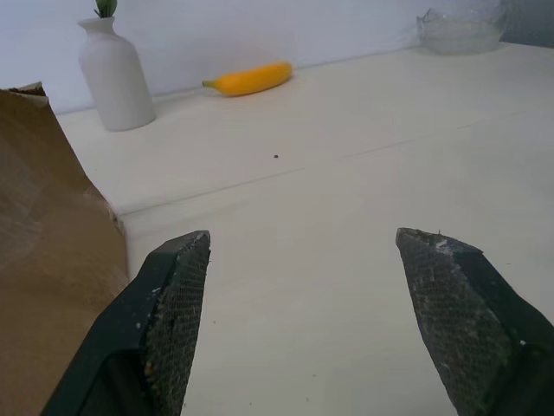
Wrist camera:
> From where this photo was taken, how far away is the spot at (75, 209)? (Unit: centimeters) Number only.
21.2
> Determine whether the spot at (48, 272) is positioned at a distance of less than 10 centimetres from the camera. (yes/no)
No
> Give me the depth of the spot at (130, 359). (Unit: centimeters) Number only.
5.7
